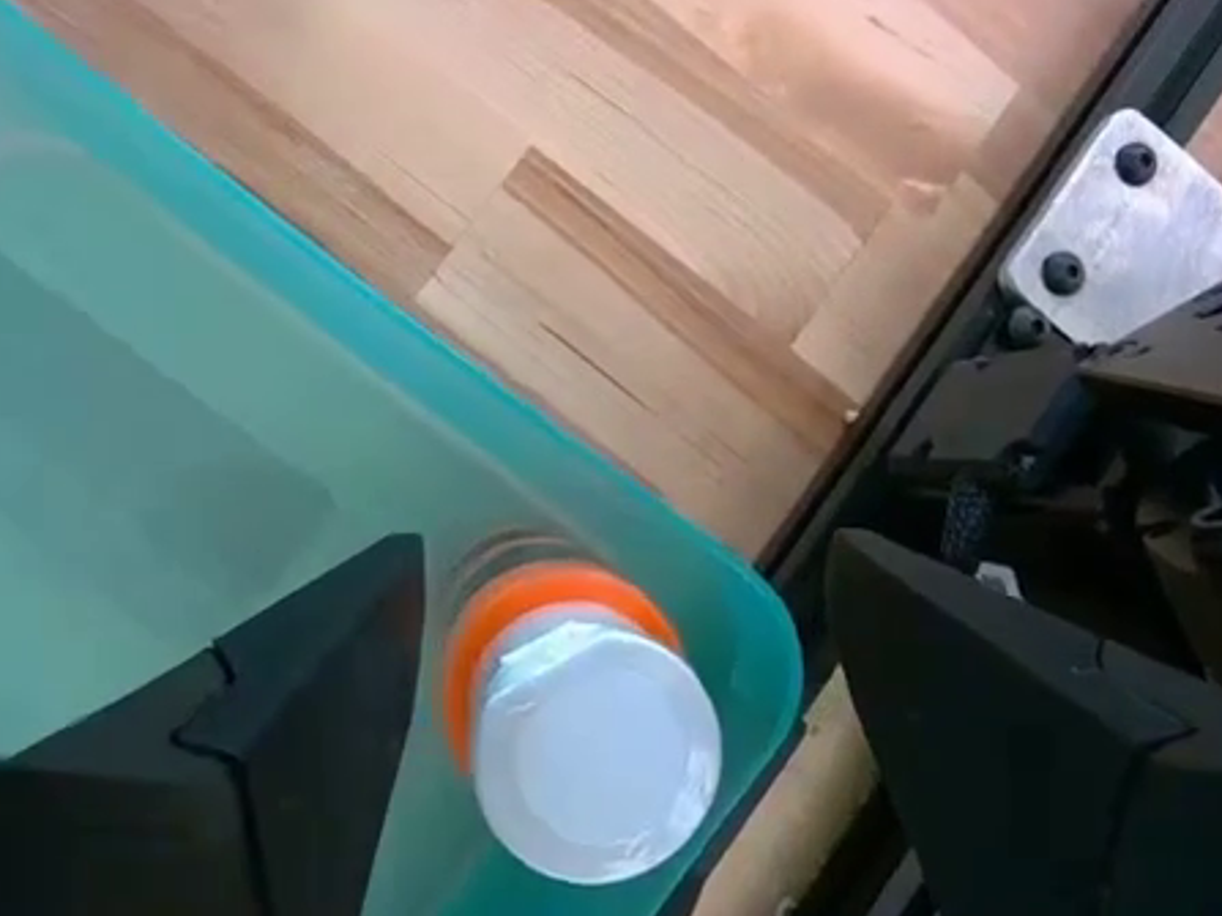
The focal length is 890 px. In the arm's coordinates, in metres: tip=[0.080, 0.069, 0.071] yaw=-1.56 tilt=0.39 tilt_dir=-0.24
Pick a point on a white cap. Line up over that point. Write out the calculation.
White cap: at (569, 720)
Going straight down, the gripper lands at: (572, 515)
Offset right in the picture ≈ -0.012 m
Offset up in the picture ≈ -0.012 m
Picture right, in the arm's axes = (cos(yaw), sin(yaw)) = (cos(-1.56), sin(-1.56)) = (0.011, -1.000)
Picture up, in the arm's axes = (-sin(yaw), cos(yaw)) = (1.000, 0.011)
Move = offset right · picture right + offset up · picture up = -0.012 · (0.011, -1.000) + (-0.012) · (1.000, 0.011) = (-0.012, 0.012) m
New position = tip + move = (0.080, 0.069) + (-0.012, 0.012) = (0.068, 0.081) m
Length of the move = √((-0.012)² + 0.012²) = 0.017 m
Lined up before the move (within 0.02 m)? 0.017 < 0.02, so yes
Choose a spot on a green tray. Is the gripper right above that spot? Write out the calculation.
Green tray: at (20, 408)
Going straight down, the gripper lands at: (572, 515)
Offset right in the picture ≈ -0.115 m
Offset up in the picture ≈ 0.022 m
Picture right, in the arm's axes = (cos(yaw), sin(yaw)) = (cos(-1.56), sin(-1.56)) = (0.011, -1.000)
Picture up, in the arm's axes = (-sin(yaw), cos(yaw)) = (1.000, 0.011)
Move = offset right · picture right + offset up · picture up = -0.115 · (0.011, -1.000) + 0.022 · (1.000, 0.011) = (0.021, 0.115) m
New position = tip + move = (0.080, 0.069) + (0.021, 0.115) = (0.101, 0.184) m
Length of the move = √(0.021² + 0.115²) = 0.117 m
Lined up (within 0.02 m)? 0.117 ≥ 0.02, so no
